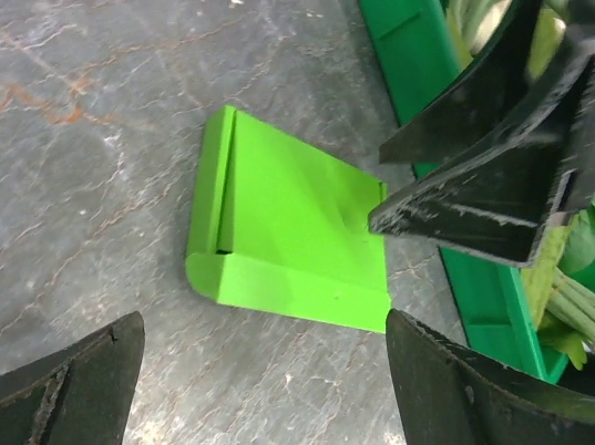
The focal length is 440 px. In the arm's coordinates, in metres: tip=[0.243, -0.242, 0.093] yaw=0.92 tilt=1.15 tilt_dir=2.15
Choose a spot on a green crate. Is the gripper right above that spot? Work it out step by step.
Green crate: pixel (416, 54)
Going straight down, the gripper lands at: (162, 329)
Gap right in the image ≈ 0.170 m
Gap up in the image ≈ 0.200 m
Image right, in the arm's axes = (cos(yaw), sin(yaw)) = (cos(0.92), sin(0.92)) = (0.606, 0.796)
Image up, in the arm's axes = (-sin(yaw), cos(yaw)) = (-0.796, 0.606)
Move = gap right * image right + gap up * image up = 0.170 * (0.606, 0.796) + 0.200 * (-0.796, 0.606) = (-0.056, 0.257) m
Goal = tip + move = (0.243, -0.242) + (-0.056, 0.257) = (0.187, 0.015) m
Length of the move = sqrt((-0.056)^2 + 0.257^2) = 0.263 m
Lined up (within 0.02 m)? 0.263 >= 0.02, so no
